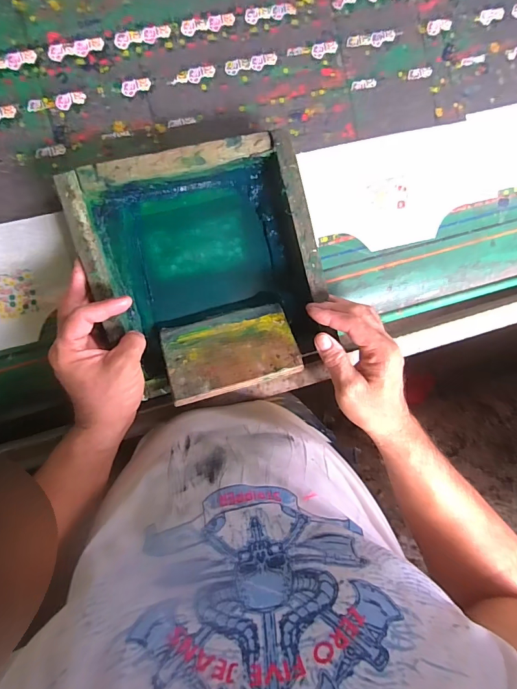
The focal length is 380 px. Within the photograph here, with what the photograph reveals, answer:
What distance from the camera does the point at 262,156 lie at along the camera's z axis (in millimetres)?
420

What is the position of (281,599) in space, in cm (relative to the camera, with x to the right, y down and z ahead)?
(1.6, 17.4, 26.2)

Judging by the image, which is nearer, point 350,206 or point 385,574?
point 385,574

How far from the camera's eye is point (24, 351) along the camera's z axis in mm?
445

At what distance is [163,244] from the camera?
451 millimetres

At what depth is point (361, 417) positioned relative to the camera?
1.260 ft

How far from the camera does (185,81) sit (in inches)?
17.58

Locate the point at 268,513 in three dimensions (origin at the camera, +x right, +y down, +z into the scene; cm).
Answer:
(0.8, 14.2, 32.3)

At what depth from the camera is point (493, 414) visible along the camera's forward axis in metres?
1.260

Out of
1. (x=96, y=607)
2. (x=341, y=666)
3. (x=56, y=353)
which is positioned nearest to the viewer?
(x=341, y=666)

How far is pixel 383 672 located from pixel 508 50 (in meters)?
0.685

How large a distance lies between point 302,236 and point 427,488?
29.8 cm

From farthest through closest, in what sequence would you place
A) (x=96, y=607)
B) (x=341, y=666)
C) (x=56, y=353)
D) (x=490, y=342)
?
(x=490, y=342) → (x=56, y=353) → (x=96, y=607) → (x=341, y=666)

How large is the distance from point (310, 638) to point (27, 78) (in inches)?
23.06

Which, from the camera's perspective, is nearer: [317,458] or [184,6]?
[317,458]

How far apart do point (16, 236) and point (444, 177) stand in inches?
20.86

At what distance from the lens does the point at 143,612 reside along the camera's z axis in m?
0.254

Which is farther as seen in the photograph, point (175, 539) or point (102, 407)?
point (102, 407)

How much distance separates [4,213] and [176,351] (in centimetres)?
25.2

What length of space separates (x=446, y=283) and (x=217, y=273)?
308 millimetres

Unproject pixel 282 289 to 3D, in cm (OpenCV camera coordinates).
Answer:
(3.0, -6.7, 46.9)

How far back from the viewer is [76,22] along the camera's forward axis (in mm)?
426

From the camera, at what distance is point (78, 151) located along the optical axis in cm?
43.8
